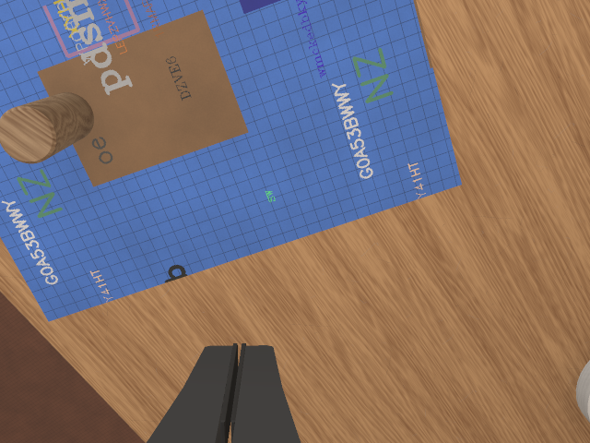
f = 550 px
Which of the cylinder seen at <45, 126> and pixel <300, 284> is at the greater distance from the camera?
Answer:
pixel <300, 284>
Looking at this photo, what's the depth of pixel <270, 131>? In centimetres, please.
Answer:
36.2 cm
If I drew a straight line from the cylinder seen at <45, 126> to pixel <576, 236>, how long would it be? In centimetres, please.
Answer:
35.5 cm
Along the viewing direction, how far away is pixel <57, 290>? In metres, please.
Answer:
0.396 m
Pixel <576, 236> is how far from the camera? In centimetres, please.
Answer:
39.4 cm
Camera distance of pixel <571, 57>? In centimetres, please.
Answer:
35.2 cm
